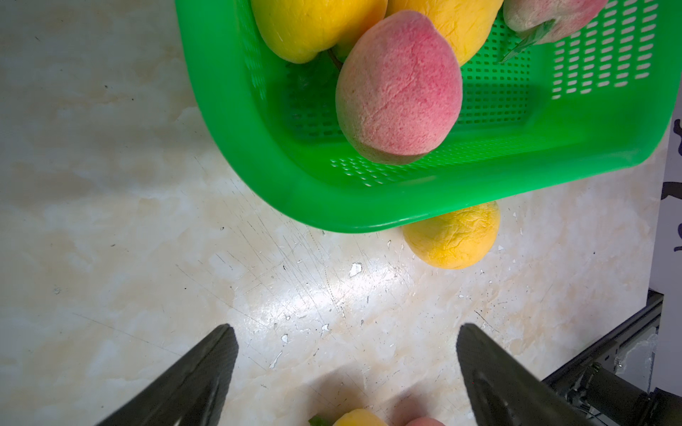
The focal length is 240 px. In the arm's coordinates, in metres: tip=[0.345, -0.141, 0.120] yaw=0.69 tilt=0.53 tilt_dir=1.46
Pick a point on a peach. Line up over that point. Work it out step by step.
Peach: at (399, 86)
Where the gripper would land: (292, 258)
Gap right in the picture ≈ 0.034 m
Gap up in the picture ≈ 0.101 m
Picture right, in the arm's axes = (cos(yaw), sin(yaw)) = (cos(0.69), sin(0.69)) = (0.771, 0.637)
Picture up, in the arm's axes = (-sin(yaw), cos(yaw)) = (-0.637, 0.771)
Move = gap right * picture right + gap up * picture up = 0.034 * (0.771, 0.637) + 0.101 * (-0.637, 0.771) = (-0.038, 0.100) m
Target = tip + move = (0.345, -0.141) + (-0.038, 0.100) = (0.307, -0.041) m
Length of the move = sqrt((-0.038)^2 + 0.100^2) = 0.107 m
Already lined up (within 0.02 m)? 0.107 >= 0.02, so no
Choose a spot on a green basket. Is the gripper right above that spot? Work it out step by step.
Green basket: at (564, 116)
Where the gripper would land: (292, 258)
Gap right in the picture ≈ 0.294 m
Gap up in the picture ≈ 0.124 m
Picture right, in the arm's axes = (cos(yaw), sin(yaw)) = (cos(0.69), sin(0.69)) = (0.771, 0.637)
Picture up, in the arm's axes = (-sin(yaw), cos(yaw)) = (-0.637, 0.771)
Move = gap right * picture right + gap up * picture up = 0.294 * (0.771, 0.637) + 0.124 * (-0.637, 0.771) = (0.148, 0.283) m
Target = tip + move = (0.345, -0.141) + (0.148, 0.283) = (0.493, 0.142) m
Length of the move = sqrt(0.148^2 + 0.283^2) = 0.319 m
Lined up (within 0.02 m)? 0.319 >= 0.02, so no
